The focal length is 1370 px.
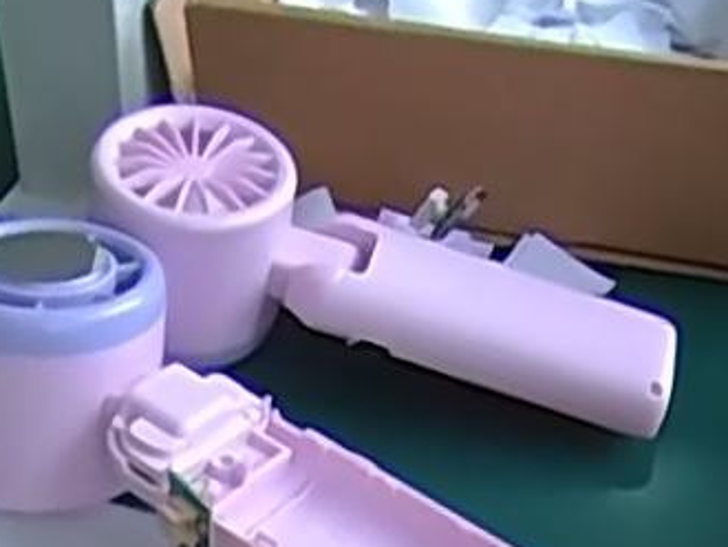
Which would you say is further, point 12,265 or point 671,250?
point 671,250

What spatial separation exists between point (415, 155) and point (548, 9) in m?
0.115

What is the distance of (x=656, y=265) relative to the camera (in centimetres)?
43.0

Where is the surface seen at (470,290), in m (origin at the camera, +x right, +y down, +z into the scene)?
(0.029, 0.005, 0.377)

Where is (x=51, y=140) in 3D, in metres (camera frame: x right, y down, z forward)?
(-0.097, -0.042, 0.435)

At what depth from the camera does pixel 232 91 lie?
0.426 m

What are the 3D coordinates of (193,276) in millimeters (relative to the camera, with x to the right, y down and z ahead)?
(-45, 1, 361)

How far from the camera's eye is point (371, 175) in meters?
0.442

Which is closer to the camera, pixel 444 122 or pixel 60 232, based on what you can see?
pixel 60 232

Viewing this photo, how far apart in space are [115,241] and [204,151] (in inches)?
1.84

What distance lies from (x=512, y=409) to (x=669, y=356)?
4.6 centimetres

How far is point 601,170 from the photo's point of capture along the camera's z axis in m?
0.410

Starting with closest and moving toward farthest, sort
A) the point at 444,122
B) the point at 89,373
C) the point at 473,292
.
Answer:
the point at 89,373, the point at 473,292, the point at 444,122

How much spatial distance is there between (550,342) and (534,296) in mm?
18

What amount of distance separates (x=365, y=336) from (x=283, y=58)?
9.6cm

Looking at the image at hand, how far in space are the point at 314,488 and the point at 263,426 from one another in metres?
0.020

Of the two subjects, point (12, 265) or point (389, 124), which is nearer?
point (12, 265)

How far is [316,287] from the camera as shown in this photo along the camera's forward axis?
1.197 feet

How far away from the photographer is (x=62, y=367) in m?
0.318

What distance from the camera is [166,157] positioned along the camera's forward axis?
1.214ft

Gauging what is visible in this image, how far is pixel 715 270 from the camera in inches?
16.81

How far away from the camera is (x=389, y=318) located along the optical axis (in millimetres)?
363

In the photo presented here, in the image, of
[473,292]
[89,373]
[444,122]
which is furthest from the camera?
[444,122]
